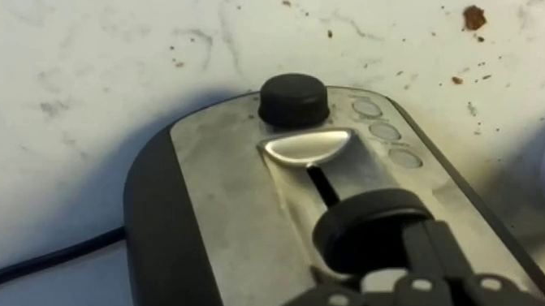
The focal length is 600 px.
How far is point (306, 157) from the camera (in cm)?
23.3
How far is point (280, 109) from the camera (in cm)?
23.4
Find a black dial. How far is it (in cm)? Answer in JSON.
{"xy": [293, 101], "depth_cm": 23.2}
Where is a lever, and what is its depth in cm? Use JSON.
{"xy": [369, 217], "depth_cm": 17.4}
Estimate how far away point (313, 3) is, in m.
0.263
